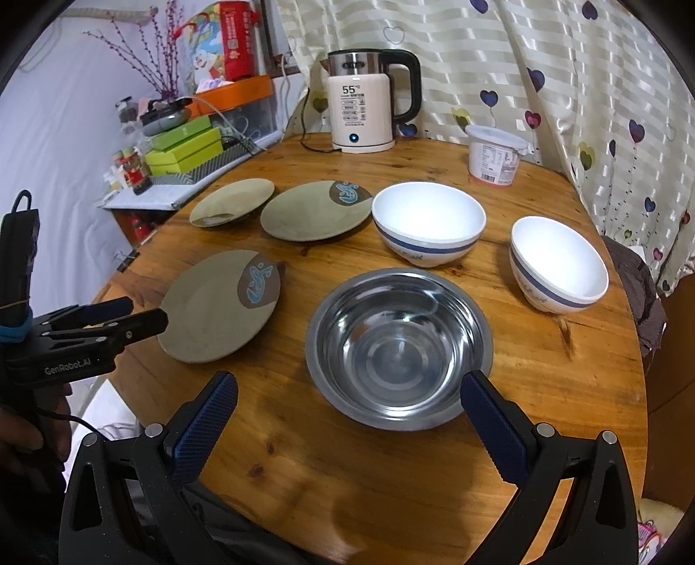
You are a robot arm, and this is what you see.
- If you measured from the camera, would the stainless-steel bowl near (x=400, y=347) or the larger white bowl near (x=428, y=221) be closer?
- The stainless-steel bowl
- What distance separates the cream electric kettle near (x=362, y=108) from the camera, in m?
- 0.441 meters
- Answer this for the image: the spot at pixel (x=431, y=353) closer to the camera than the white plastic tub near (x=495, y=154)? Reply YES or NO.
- YES
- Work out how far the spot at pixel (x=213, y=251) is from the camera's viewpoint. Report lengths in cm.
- 33.1 centimeters
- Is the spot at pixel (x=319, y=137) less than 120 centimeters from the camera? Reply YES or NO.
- YES
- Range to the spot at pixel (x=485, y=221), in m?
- 0.215 meters
